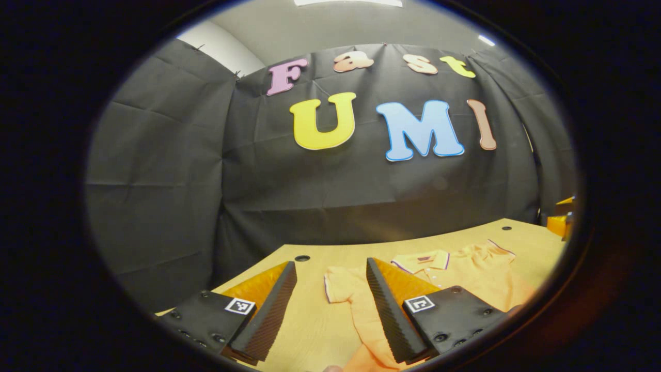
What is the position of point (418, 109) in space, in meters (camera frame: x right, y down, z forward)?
(0.434, -0.445, 0.636)

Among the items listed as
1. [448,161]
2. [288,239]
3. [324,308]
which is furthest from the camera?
[288,239]

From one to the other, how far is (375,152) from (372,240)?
0.45m

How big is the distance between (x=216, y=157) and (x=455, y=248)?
4.070 ft

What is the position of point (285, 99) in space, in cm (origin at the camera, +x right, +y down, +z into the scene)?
(-25.5, -59.2, 80.0)

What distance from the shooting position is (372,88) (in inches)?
27.93

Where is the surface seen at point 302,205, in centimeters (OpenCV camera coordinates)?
(-12.8, 8.5, 75.5)

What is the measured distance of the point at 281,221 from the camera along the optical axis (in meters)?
0.78

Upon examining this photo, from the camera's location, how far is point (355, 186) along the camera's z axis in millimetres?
710

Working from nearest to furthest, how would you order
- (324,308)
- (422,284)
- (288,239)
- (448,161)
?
(422,284), (324,308), (448,161), (288,239)

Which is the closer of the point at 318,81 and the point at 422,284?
the point at 422,284

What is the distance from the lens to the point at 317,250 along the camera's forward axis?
2.053 ft

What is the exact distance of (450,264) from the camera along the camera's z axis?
1.091 feet

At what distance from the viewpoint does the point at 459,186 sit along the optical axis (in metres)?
0.58

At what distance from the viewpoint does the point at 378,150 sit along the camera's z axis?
69.1cm

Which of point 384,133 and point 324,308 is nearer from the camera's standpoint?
point 324,308

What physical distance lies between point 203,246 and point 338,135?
93.6 cm

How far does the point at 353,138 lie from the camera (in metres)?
0.72

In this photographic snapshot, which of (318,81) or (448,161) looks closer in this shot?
(448,161)

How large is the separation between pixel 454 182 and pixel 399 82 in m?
0.65

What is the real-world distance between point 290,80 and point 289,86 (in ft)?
0.19

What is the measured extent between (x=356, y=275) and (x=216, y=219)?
30.91 inches

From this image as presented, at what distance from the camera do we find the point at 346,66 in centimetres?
75.6
